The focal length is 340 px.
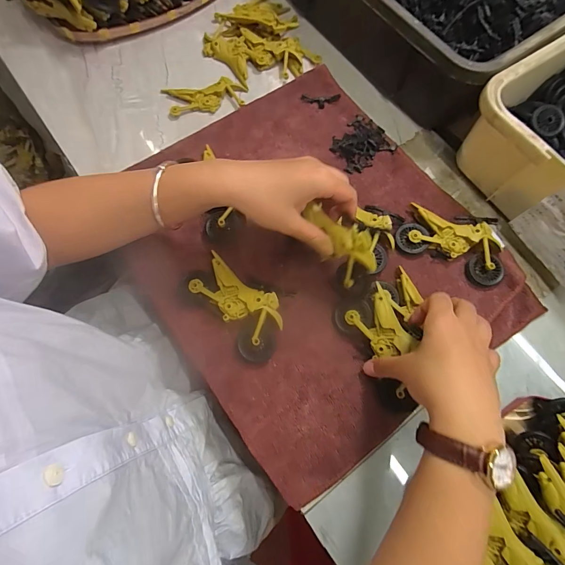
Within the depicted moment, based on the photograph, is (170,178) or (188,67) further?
(188,67)

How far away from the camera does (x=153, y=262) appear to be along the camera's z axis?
0.359m

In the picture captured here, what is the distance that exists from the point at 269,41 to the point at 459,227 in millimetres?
341

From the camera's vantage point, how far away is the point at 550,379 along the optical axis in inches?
13.72

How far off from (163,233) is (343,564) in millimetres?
357

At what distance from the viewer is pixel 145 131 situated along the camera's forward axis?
1.384ft

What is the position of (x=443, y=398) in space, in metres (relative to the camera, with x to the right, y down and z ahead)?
(0.111, 0.080, 0.236)

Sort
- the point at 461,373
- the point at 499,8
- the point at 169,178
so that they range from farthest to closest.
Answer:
the point at 499,8, the point at 169,178, the point at 461,373

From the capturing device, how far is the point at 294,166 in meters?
0.288

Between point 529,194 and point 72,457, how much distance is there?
1.446 feet

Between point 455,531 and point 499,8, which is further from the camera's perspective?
point 499,8

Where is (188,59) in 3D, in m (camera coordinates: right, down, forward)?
(-0.127, -0.302, 0.464)

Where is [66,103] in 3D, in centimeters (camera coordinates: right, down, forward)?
(-27.6, -22.9, 44.0)

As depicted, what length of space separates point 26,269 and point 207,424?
240mm

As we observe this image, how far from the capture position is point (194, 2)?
467 mm

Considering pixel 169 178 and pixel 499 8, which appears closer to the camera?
pixel 169 178

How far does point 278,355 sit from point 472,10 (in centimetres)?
45.7

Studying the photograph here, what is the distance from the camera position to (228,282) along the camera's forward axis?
1.138 ft

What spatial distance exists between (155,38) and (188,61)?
61 mm

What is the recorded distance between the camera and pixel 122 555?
7.41 inches

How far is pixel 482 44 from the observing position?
40.8 centimetres

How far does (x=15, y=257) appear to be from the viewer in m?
0.249

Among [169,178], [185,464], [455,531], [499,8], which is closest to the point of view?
[455,531]
